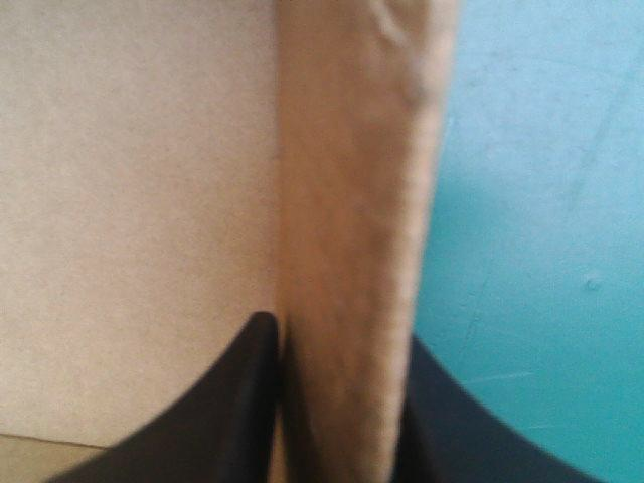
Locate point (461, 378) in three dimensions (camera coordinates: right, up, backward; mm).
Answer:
(47, -54, -167)

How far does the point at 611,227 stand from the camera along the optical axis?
0.488 feet

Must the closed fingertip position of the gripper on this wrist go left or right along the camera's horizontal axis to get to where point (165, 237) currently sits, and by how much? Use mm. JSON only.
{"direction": "left", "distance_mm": 51}

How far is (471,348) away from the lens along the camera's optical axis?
16.3 centimetres

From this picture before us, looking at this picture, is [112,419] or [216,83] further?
[112,419]

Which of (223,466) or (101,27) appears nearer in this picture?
(223,466)

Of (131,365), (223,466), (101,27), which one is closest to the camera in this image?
(223,466)

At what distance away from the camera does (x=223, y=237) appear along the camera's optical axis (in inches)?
6.21

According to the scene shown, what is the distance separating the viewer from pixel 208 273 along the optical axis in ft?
0.530

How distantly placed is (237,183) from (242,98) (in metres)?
0.026

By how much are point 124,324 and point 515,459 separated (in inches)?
5.47

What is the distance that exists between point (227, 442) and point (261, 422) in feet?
0.081

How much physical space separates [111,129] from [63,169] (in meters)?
0.020

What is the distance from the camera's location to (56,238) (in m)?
0.160

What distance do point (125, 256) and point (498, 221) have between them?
118 millimetres

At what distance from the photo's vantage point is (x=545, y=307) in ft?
0.516

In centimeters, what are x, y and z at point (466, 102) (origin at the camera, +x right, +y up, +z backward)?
(4.1, 3.3, -14.1)

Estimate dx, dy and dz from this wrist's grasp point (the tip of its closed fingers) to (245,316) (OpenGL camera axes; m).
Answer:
(-0.026, 0.000, -0.042)

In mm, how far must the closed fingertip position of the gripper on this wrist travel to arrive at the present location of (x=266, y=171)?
56

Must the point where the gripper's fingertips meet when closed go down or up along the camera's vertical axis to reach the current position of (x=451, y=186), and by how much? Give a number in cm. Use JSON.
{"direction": "up", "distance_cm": 4.2}

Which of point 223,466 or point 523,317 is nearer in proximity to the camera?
point 223,466

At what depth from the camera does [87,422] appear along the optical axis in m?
0.181

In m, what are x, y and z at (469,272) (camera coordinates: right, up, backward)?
(0.046, -0.017, -0.156)

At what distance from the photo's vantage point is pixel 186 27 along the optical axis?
137 millimetres

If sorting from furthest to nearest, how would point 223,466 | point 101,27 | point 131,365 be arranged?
point 131,365, point 101,27, point 223,466

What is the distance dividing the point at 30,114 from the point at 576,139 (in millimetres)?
158

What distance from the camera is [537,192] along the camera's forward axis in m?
0.147
